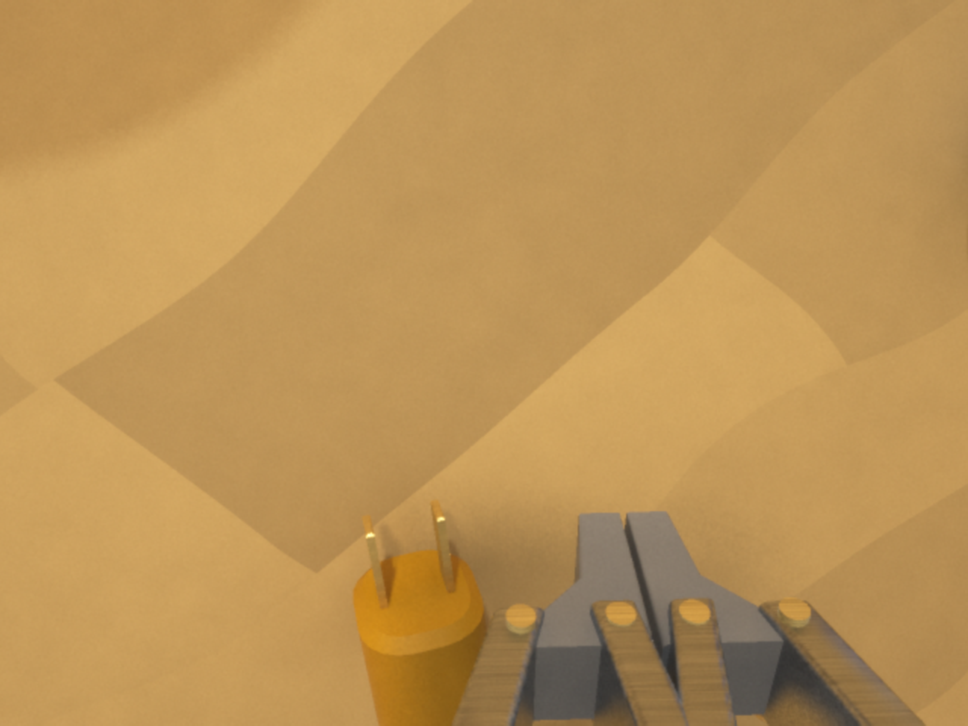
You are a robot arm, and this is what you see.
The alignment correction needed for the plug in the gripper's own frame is 3.7 centimeters to the left and 0.8 centimeters down.
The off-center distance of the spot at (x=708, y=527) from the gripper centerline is 2.6 centimeters to the right.
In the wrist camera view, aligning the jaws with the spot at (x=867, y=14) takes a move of 4.1 centimeters to the right and 8.6 centimeters up.
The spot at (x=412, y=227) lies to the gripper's left.
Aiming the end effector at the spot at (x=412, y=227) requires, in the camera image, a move up.
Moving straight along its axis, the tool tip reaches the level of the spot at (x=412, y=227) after 1.9 centimeters.
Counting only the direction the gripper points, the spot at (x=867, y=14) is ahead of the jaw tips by 3.9 centimeters.
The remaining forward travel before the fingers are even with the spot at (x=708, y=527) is 2.5 centimeters.
